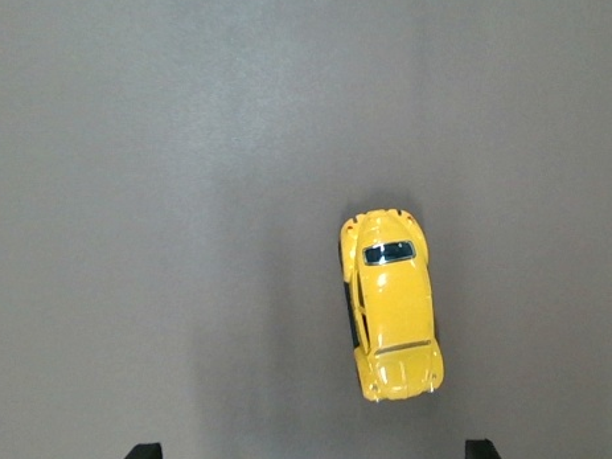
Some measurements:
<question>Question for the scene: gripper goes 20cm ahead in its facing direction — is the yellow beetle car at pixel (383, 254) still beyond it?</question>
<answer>Nope</answer>
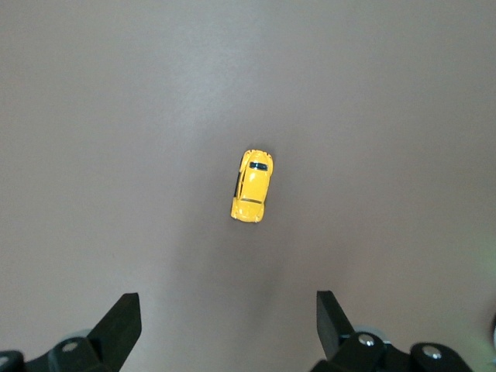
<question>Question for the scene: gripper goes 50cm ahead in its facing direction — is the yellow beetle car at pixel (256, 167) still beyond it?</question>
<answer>Nope</answer>
